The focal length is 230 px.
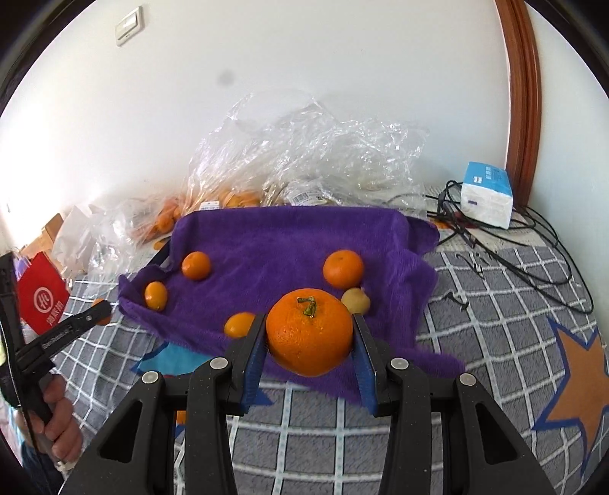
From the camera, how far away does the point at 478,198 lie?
27.6 cm

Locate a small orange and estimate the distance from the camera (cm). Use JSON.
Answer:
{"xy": [196, 265], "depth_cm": 27.1}

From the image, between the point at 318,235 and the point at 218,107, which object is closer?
the point at 318,235

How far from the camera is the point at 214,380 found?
0.066 meters

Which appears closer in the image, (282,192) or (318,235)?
(318,235)

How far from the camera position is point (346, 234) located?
297mm

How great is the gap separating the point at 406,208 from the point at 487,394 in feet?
1.010

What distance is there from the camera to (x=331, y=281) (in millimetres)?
233

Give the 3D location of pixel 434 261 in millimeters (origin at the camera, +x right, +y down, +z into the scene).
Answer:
(144, 3, 244)

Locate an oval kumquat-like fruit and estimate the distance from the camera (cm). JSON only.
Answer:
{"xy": [156, 295], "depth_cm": 24.1}

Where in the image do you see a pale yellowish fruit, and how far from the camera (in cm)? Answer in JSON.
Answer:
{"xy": [356, 300], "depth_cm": 19.9}

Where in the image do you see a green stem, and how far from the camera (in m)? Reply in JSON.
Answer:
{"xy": [310, 309], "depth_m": 0.098}

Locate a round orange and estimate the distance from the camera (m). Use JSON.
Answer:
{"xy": [343, 269], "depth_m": 0.225}

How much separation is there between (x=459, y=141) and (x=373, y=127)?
22.3cm

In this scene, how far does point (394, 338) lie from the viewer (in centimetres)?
15.8

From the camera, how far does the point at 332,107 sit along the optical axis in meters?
0.351

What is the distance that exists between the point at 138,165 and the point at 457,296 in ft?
2.216

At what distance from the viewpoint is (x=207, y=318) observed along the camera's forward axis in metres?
0.235

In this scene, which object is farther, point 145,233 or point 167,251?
point 145,233

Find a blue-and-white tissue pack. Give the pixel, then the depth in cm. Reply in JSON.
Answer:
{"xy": [486, 195], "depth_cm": 26.3}

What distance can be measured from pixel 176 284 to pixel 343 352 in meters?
0.269

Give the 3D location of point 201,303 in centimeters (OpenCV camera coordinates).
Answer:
(-12.6, 5.2, 25.3)

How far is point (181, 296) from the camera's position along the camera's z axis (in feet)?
0.866
